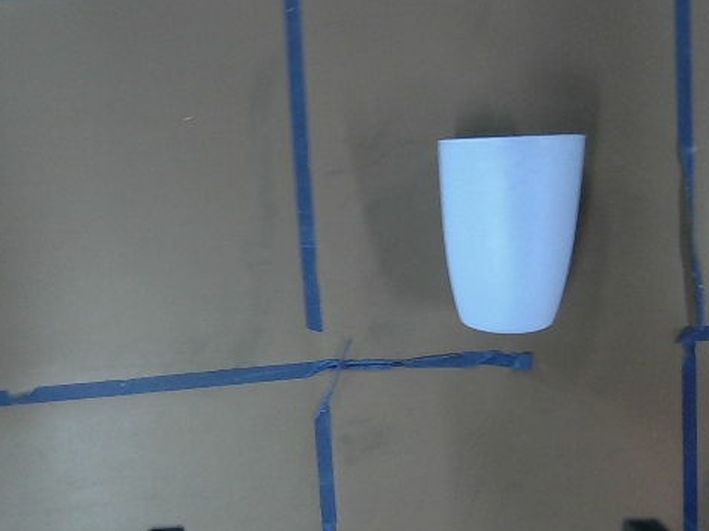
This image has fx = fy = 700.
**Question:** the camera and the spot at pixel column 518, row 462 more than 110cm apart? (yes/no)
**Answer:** No

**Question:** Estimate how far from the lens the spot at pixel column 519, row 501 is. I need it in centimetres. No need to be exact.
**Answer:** 45cm

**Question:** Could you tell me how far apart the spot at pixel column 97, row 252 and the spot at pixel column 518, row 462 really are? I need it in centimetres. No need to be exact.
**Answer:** 30cm

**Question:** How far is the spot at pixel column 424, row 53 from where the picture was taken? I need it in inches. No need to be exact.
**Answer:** 17in

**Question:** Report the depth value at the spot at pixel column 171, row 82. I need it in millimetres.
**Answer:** 417mm

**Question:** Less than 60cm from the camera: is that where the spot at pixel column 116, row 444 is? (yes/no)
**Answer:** Yes

